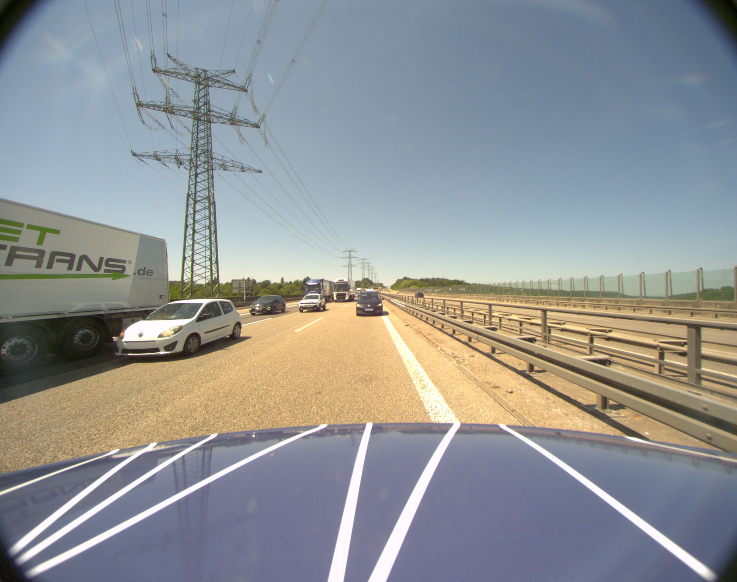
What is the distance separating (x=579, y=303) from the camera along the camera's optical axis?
28.6 m

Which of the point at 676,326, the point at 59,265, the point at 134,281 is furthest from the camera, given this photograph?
the point at 676,326

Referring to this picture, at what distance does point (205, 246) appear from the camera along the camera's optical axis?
6508 centimetres

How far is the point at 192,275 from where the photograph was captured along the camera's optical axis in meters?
64.5

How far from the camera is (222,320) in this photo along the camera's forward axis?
8.31 metres

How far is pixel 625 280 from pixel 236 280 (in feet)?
140

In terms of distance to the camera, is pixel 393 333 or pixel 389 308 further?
pixel 389 308

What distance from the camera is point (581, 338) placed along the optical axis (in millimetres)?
5768

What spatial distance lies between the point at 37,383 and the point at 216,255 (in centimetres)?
6962

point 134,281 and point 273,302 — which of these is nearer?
point 134,281

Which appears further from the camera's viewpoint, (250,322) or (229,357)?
(250,322)

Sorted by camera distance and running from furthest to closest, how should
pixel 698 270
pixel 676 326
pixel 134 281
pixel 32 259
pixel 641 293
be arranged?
pixel 641 293 > pixel 698 270 > pixel 676 326 > pixel 134 281 > pixel 32 259

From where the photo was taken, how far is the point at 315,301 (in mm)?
21991

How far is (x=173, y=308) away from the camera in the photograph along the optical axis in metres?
7.63

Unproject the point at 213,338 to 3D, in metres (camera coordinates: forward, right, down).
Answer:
(7.79, -4.69, 1.35)

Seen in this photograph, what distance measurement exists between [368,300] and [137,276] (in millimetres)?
13592

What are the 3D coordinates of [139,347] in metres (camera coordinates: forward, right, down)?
(6.08, -5.42, 1.26)

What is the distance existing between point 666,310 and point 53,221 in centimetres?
3353

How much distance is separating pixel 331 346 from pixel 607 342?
6606 mm

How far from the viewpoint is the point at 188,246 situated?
59.6m

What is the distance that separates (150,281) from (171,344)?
12.9 feet

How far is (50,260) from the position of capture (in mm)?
6004

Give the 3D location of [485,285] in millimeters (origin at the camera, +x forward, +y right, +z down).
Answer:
(55058, 24549, -1877)
